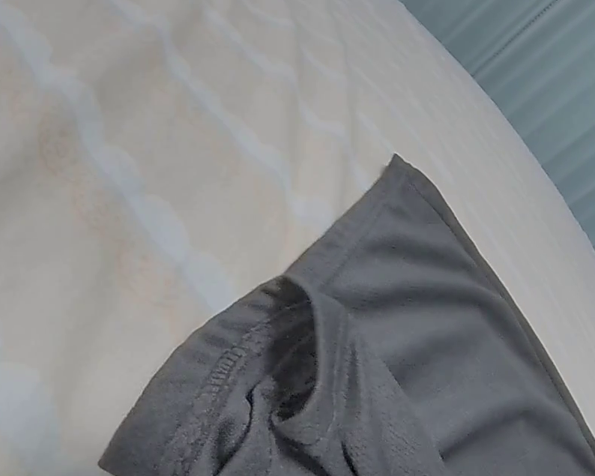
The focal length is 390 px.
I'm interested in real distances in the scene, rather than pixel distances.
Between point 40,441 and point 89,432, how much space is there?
1.3cm

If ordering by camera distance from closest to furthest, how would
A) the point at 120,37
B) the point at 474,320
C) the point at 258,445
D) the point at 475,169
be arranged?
the point at 258,445 < the point at 120,37 < the point at 474,320 < the point at 475,169

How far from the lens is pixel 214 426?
0.100m

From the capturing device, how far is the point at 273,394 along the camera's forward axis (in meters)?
0.117

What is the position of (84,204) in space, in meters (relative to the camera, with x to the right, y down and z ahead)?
(-0.072, -0.014, 0.124)

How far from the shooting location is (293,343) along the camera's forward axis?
0.130 meters

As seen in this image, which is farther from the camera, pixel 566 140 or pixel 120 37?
pixel 566 140

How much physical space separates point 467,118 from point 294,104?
49.7 cm

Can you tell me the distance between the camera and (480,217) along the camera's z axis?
1.237ft

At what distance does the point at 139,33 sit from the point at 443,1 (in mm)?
1556

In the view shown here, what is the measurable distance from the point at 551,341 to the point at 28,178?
429 millimetres

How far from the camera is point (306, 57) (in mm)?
323

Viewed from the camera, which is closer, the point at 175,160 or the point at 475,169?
the point at 175,160

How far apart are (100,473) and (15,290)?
0.188 ft

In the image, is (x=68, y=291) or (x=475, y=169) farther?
(x=475, y=169)

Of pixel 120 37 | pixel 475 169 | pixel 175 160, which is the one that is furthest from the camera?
pixel 475 169

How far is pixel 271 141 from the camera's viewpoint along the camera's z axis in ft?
0.703

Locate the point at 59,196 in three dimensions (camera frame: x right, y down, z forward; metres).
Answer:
(-0.079, -0.017, 0.119)

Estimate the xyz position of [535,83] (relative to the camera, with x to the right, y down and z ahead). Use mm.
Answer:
(862, -589, 1328)

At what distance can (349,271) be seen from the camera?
0.184 m

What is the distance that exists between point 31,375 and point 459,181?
40.2 cm

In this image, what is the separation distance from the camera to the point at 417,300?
0.211 m

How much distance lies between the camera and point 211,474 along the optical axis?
0.091 metres
